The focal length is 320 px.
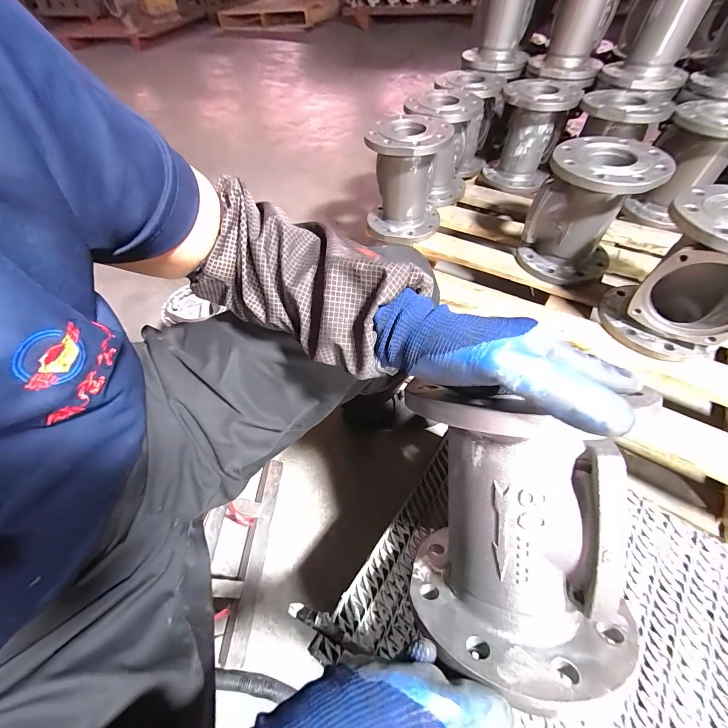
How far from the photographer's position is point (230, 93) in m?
1.966

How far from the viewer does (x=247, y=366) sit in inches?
12.52

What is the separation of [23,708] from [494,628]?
1.132 ft

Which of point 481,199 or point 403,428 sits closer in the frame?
point 403,428

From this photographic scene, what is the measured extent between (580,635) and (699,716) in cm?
20.7

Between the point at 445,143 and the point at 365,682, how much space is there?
83.0 cm

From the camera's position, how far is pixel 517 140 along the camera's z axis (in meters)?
0.875

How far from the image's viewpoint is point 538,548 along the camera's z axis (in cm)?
24.7

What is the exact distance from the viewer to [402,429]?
72.1 cm

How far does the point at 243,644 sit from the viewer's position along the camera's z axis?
0.506m

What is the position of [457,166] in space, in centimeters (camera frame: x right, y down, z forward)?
(26.5, -56.2, 91.0)

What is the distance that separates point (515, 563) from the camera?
25.4 cm

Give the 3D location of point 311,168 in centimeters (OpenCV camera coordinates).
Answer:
(-26.2, -96.9, 158.6)

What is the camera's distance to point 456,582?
302mm

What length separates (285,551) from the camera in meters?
0.597

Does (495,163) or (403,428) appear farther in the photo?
(495,163)

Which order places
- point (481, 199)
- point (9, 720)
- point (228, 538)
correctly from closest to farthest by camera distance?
point (9, 720) → point (228, 538) → point (481, 199)

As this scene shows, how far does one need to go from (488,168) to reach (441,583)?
43.93 inches

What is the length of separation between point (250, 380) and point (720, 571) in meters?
0.588

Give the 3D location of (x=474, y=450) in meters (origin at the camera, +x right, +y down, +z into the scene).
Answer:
(0.091, 0.071, 0.263)

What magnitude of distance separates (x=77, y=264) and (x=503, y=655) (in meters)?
0.397

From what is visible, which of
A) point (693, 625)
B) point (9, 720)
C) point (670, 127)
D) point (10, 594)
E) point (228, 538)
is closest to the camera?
point (10, 594)

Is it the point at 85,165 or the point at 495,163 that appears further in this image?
the point at 495,163
